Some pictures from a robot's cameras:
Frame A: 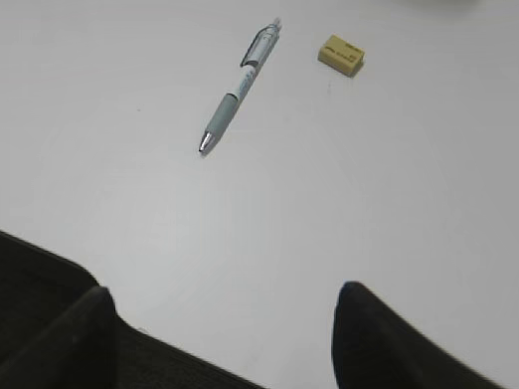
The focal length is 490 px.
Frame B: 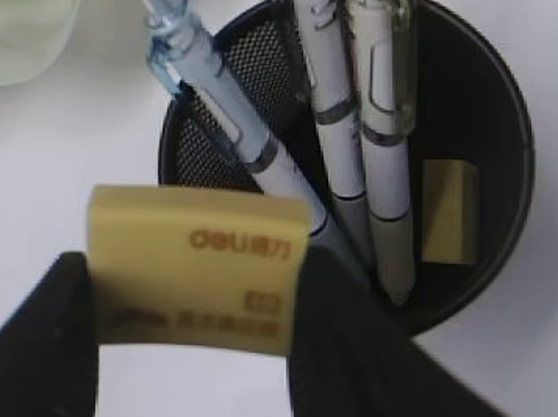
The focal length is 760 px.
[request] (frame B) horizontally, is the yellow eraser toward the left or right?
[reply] left
